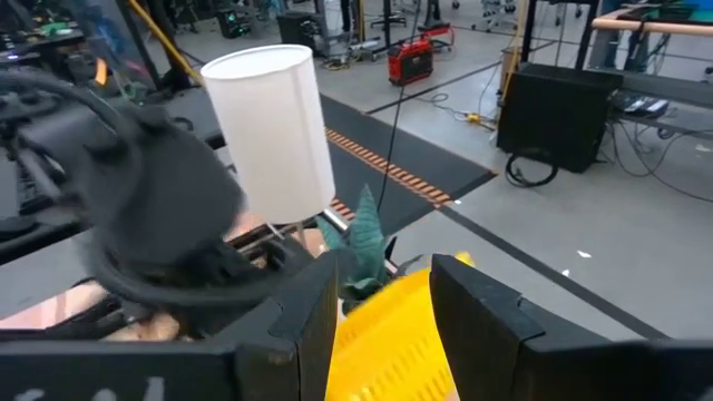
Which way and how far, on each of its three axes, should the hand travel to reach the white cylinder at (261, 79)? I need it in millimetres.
left: 130 / up: 42 / forward: 394
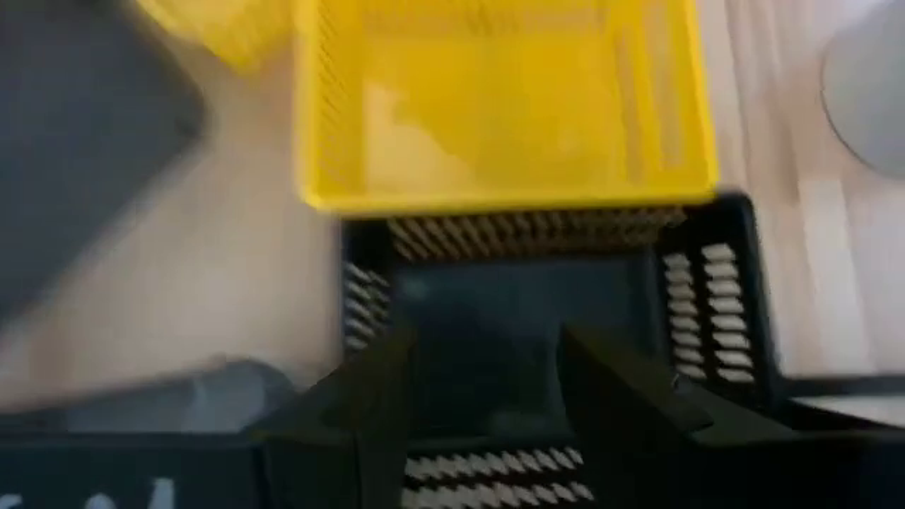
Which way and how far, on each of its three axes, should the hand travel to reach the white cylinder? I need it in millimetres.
right: 189 / up: 70 / forward: 144
